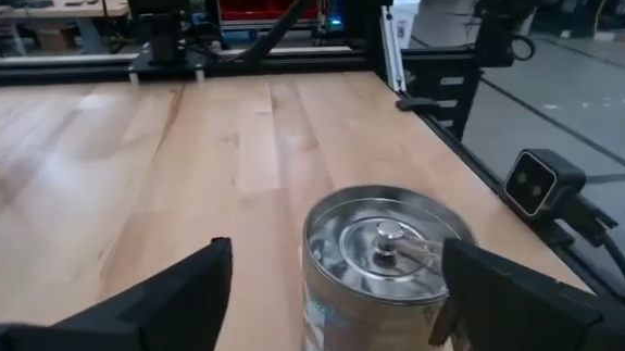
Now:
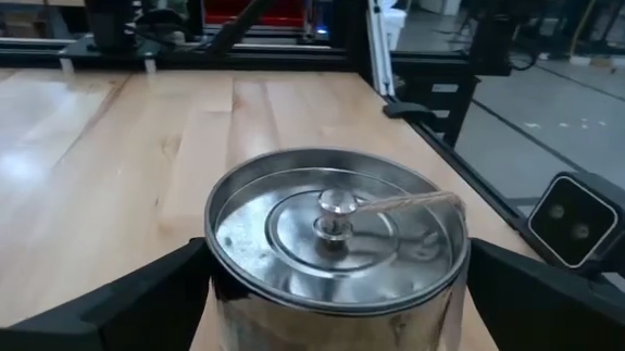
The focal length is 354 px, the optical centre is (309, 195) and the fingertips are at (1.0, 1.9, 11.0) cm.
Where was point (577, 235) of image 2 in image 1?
[534, 193]
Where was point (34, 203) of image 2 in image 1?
[149, 186]
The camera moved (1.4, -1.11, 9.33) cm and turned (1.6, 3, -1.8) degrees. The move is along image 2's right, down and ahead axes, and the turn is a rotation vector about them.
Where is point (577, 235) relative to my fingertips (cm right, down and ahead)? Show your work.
In image 1: (534, 193)
Lens distortion: small
Without the rotation = (534, 193) rotated by (-1.6, -3, 1.8) degrees = (509, 209)
Shift in x = 509 - 577 = -68 px
Pixels from centre = 509 - 309 = 200 px
Depth = (focal length * move right - pixels from centre * move ahead) / shift = (354 * 1.4 - 200 * 9.33) / (-68) = (495.6 - 1866) / (-68) = -1370.4 / (-68) = 20.2 cm
Right of the camera ≈ 15.6 cm
Down from the camera ≈ 2.3 cm
Offset = (right, down, depth) - fingertips = (15.6, 2.3, 20.2) - (1.0, 1.9, 11.0) = (14.6, 0.4, 9.2) cm
Between the fingers? no
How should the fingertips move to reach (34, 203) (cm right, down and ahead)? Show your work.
In image 1: (149, 186)
Lens distortion: small
Without the rotation = (149, 186) rotated by (-1.6, -3, 1.8) degrees = (126, 190)
Shift in x = 126 - 34 = 92 px
Pixels from centre = 126 - 309 = -183 px
Depth = (focal length * move right - pixels from centre * move ahead) / shift = (354 * 1.4 - (-183) * 9.33) / 92 = (495.6 - (-1707.39)) / 92 = 2202.99 / 92 = 23.9 cm
Right of the camera ≈ -18.9 cm
Down from the camera ≈ 0.5 cm
Offset = (right, down, depth) - fingertips = (-18.9, 0.5, 23.9) - (1.0, 1.9, 11.0) = (-19.9, -1.4, 12.9) cm
Between the fingers? no
